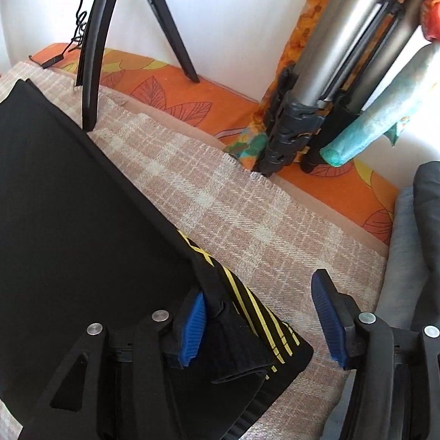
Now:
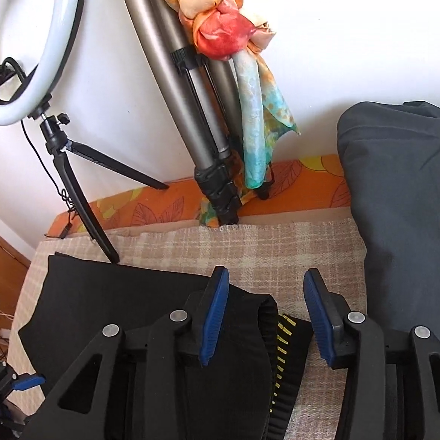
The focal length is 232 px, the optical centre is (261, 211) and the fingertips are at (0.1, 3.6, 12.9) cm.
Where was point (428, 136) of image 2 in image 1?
out of view
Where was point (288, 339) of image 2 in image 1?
[286, 358]
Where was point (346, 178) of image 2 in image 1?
[418, 224]
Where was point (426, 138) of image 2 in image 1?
out of view
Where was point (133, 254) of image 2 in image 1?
[117, 132]
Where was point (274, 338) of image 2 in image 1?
[271, 352]
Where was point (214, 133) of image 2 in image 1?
[338, 78]
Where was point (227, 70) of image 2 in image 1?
[403, 41]
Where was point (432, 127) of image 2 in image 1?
out of view
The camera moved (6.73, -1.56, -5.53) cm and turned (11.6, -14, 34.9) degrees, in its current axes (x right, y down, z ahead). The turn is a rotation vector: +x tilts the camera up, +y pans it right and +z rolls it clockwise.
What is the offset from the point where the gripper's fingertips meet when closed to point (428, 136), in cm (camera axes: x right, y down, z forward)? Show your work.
Match in image 1: out of view, so can't triangulate
Estimated depth ≈ 13.7 cm
Right of the camera ≈ 12.9 cm
Down from the camera ≈ -5.7 cm
Offset = (right, down, depth) − fingertips = (12.9, -5.7, 13.7) − (0.1, 3.6, 12.9) = (12.8, -9.3, 0.8) cm
Between the fingers? no
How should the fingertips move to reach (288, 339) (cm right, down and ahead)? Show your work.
Match in image 1: (286, 358)
Lens distortion: large, but it mostly cancels out here
Without the rotation = (286, 358) rotated by (-11.6, 14, -34.9) degrees = (475, 380)
Parallax in x = 475 − 288 = 187 px
Pixels from centre = 475 − 261 = 214 px
Depth = (focal length × move right − pixels from centre × move ahead) ÷ parallax = (232 × 6.73 − 214 × (-5.53)) ÷ 187 = (1561.36 − (-1183.42)) ÷ 187 = 2744.78 ÷ 187 = 14.7 cm
Right of the camera ≈ 1.9 cm
Down from the camera ≈ 9.2 cm
Offset = (right, down, depth) − fingertips = (1.9, 9.2, 14.7) − (0.1, 3.6, 12.9) = (1.8, 5.6, 1.8) cm
Between the fingers? no
